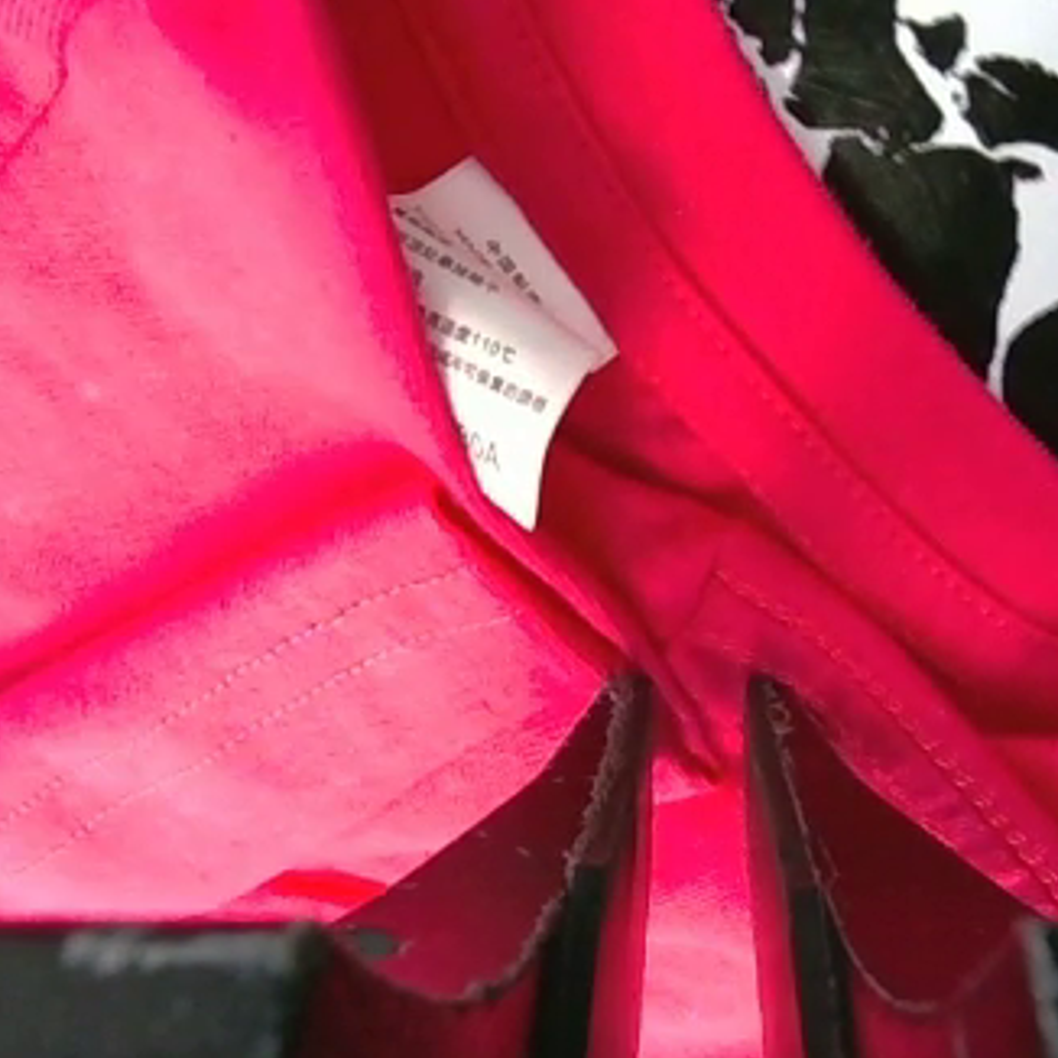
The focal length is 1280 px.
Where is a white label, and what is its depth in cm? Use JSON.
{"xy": [514, 335], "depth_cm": 12.1}
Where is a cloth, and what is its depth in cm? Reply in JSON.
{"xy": [102, 589], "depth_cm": 16.1}
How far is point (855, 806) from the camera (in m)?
0.103
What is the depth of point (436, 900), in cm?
8.4
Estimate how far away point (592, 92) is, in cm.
12.0
